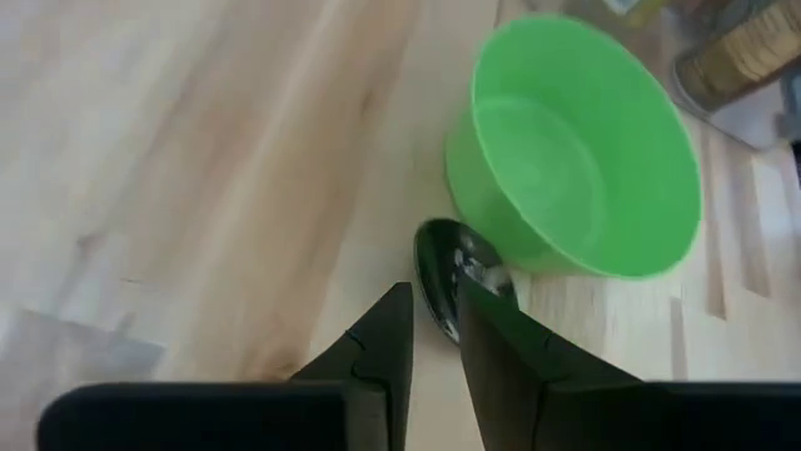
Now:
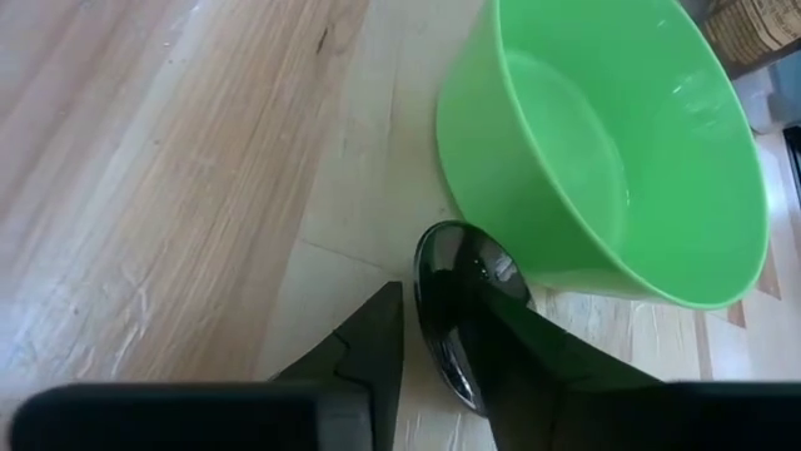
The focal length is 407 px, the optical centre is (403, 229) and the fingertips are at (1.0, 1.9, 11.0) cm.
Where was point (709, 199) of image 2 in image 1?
[663, 207]
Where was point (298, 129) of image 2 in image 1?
[350, 163]
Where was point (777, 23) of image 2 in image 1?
[754, 57]
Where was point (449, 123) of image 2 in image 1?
[452, 152]
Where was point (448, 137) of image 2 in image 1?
[453, 162]
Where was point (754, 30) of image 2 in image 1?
[735, 63]
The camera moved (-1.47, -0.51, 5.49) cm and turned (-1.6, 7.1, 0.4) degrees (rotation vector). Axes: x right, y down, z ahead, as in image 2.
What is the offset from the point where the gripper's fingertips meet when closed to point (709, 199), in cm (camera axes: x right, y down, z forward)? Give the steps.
In image 1: (663, 207)
Lens distortion: small
Corrected for the turn = (663, 207) rotated by (1.6, -7.1, -0.4) degrees = (597, 196)
Disparity in x = 597 - 709 = -112 px
Pixels from centre = 597 - 403 = 194 px
Depth = (focal length * move right - pixels from centre * move ahead) / disparity = (407 * (-1.47) - 194 * 5.49) / (-112) = (-598.29 - 1065.06) / (-112) = -1663.35 / (-112) = 14.9 cm
Right of the camera: about 11.4 cm
Down from the camera: about -1.1 cm
Offset = (right, down, depth) - fingertips = (11.4, -1.1, 14.9) - (1.0, 1.9, 11.0) = (10.4, -3.0, 3.9) cm
If I closed now, would that point be between the fingertips? no
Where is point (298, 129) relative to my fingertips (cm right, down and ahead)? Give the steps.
In image 1: (350, 163)
Lens distortion: small
Corrected for the turn = (350, 163) rotated by (1.6, -7.1, -0.4) degrees = (297, 150)
Disparity in y = 150 - 129 = 21 px
Pixels from centre = 150 - 229 = -79 px
Depth = (focal length * move down - pixels from centre * move ahead) / disparity = (407 * (-0.51) - (-79) * 5.49) / 21 = (-207.57 - (-433.71)) / 21 = 226.14 / 21 = 10.8 cm
Right of the camera = (x - centre x) * depth / focal length = (298 - 403) * 10.8 / 407 = -2.8 cm
Down from the camera = (y - centre y) * depth / focal length = (129 - 229) * 10.8 / 407 = -2.7 cm
Offset = (right, down, depth) - fingertips = (-2.8, -2.7, 10.8) - (1.0, 1.9, 11.0) = (-3.8, -4.6, -0.2) cm
If I closed now, would that point be between the fingertips? no
